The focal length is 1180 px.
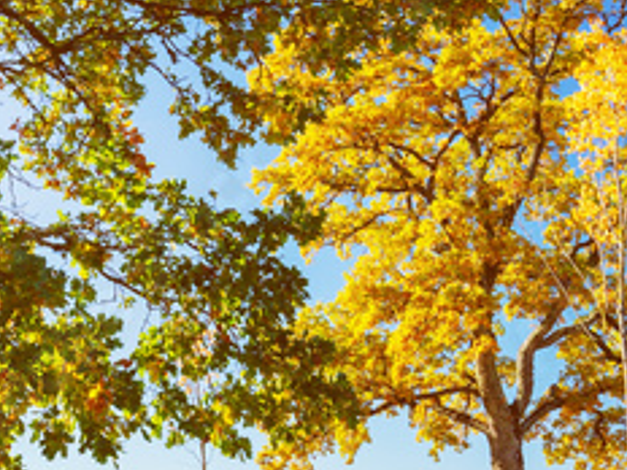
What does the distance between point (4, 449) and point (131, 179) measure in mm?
2909

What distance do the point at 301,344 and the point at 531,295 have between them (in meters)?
14.4

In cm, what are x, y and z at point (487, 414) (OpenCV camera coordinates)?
(295, 329, 2341)

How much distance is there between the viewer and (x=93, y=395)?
850 cm

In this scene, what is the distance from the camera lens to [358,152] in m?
22.8

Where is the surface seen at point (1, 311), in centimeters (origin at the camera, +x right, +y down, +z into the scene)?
(-233, 58, 881)

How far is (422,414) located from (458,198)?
4.47 meters

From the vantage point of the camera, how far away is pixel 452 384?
78.1 ft

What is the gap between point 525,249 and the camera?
23.3 metres

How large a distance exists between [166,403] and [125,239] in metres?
1.55

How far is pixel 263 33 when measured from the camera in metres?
9.74

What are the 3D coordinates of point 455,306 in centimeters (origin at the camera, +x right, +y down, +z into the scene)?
(216, 120, 2117)

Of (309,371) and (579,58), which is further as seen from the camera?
(579,58)

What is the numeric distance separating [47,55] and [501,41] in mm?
13805

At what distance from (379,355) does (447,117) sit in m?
4.51

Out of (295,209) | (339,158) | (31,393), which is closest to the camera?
(31,393)

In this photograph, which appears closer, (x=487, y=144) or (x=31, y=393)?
(x=31, y=393)

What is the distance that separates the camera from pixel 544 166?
24.6 m

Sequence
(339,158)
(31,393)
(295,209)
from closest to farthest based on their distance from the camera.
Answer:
(31,393), (295,209), (339,158)

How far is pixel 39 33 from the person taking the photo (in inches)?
403

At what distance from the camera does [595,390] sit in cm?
2428

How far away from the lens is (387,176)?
2313 cm
